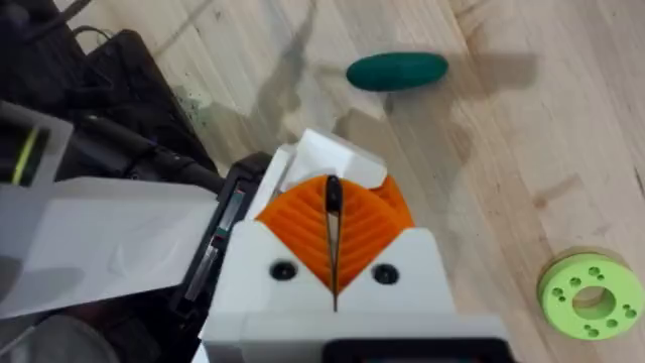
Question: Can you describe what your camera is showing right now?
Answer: My white gripper with orange ribbed fingers is above a light wooden surface that holds a dark green oblong object and a lime-green ring-shaped part with holes, with black and white equipment on the left.

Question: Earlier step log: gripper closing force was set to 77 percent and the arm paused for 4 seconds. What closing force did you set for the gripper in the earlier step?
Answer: 77 percent

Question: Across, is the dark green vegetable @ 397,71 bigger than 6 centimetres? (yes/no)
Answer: No

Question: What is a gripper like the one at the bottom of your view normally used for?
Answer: It is used for grasping and holding objects so they can be moved.

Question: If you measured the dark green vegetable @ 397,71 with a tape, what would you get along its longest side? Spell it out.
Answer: Nine centimetres

